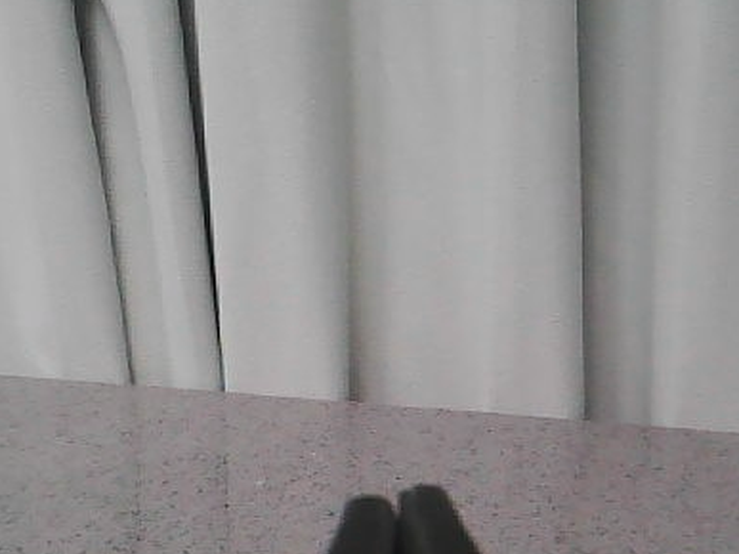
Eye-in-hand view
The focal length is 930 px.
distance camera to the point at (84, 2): 67.7 cm
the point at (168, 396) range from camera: 68.8 cm
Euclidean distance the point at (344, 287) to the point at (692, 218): 24.1 cm
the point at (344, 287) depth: 67.2 cm
